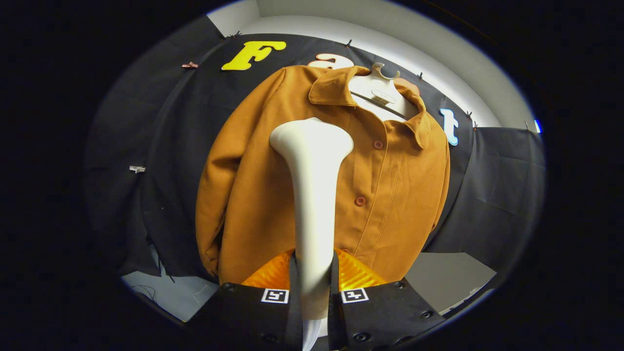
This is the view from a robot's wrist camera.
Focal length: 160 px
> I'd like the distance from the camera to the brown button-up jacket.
225 mm
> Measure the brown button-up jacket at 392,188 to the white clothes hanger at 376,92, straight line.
189 mm
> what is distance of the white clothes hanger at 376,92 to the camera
220 mm
